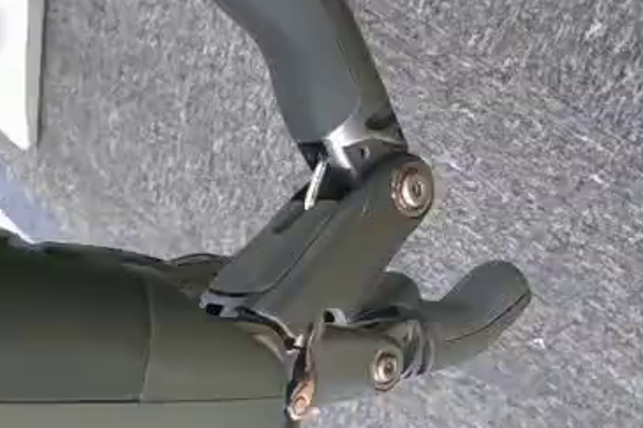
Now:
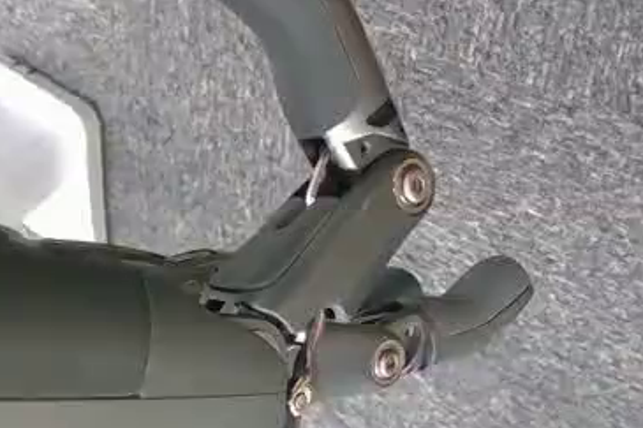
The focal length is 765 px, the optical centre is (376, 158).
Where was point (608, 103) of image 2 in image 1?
[540, 77]
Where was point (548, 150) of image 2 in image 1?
[478, 110]
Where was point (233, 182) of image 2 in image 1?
[172, 82]
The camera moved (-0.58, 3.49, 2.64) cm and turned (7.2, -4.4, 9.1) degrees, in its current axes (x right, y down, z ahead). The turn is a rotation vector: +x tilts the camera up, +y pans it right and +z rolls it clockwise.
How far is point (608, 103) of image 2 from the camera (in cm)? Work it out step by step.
Same point in image 1: (540, 77)
Lens distortion: small
Corrected for the turn = (540, 77) rotated by (-7.2, 4.4, -9.1) degrees = (593, 143)
Disparity in y = 143 - 103 = 40 px
Pixels from centre = 143 - 158 = -15 px
Depth = (focal length · move down - pixels from centre · move ahead) / disparity = (765 · 3.49 - (-15) · 2.64) / 40 = (2669.85 - (-39.6)) / 40 = 2709.45 / 40 = 67.7 cm
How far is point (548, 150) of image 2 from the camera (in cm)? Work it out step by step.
Same point in image 1: (478, 110)
Lens distortion: small
Corrected for the turn = (478, 110) rotated by (-7.2, 4.4, -9.1) degrees = (537, 185)
Disparity in y = 185 - 150 = 35 px
Pixels from centre = 185 - 158 = 27 px
Depth = (focal length · move down - pixels from centre · move ahead) / disparity = (765 · 3.49 - 27 · 2.64) / 35 = (2669.85 - 71.28) / 35 = 2598.57 / 35 = 74.2 cm
